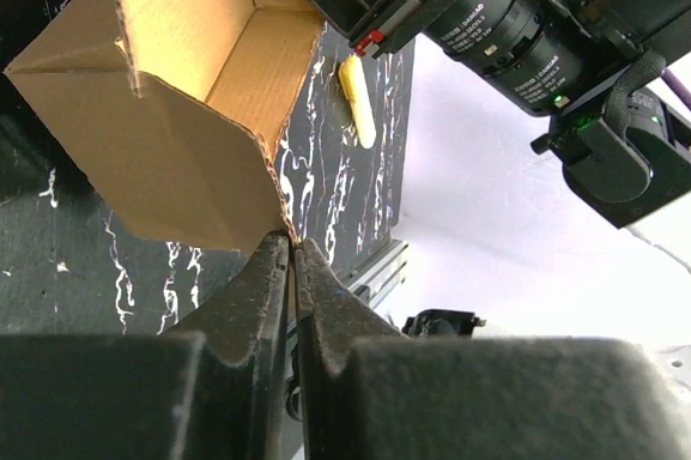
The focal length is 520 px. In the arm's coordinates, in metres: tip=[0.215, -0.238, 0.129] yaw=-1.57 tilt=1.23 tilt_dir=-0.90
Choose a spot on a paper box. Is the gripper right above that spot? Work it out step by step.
Paper box: pixel (217, 10)
Spot straight below the gripper: (15, 200)
Error right in the image ≈ 0.126 m
Error up in the image ≈ 0.076 m
Image right, in the arm's axes = (cos(yaw), sin(yaw)) = (cos(-1.57), sin(-1.57)) = (0.001, -1.000)
Image up, in the arm's axes = (-sin(yaw), cos(yaw)) = (1.000, 0.001)
Move = error right · image right + error up · image up = 0.126 · (0.001, -1.000) + 0.076 · (1.000, 0.001) = (0.076, -0.126) m
Target = tip + move = (0.215, -0.238) + (0.076, -0.126) = (0.291, -0.364) m
Length of the move = √(0.076² + (-0.126)²) = 0.147 m
Lined up (within 0.02 m)? 0.147 ≥ 0.02, so no
